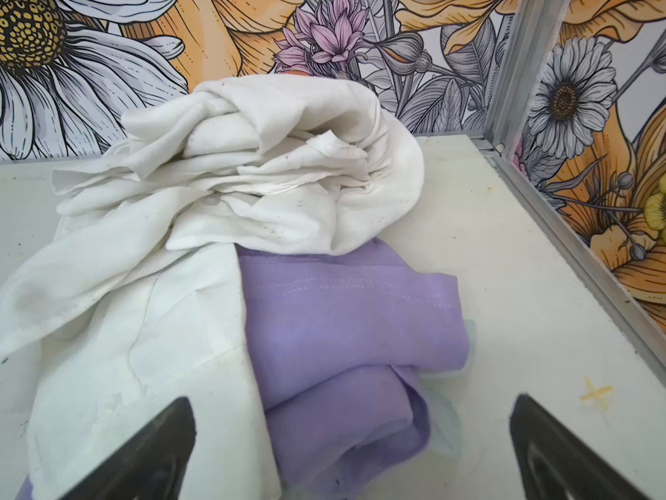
Q1. quick one: in the image, would the white fabric at column 270, row 162 go down or up to get to the cloth at column 352, row 323?
A1. down

Q2. If the gripper moves 5 inches straight forward, do its fingertips undershoot the position level with the cloth at column 352, row 323? Answer yes or no.
A2. No.

Q3. Can you tell me which way the gripper should slide sideways to avoid the white fabric at column 270, row 162?
A3. right

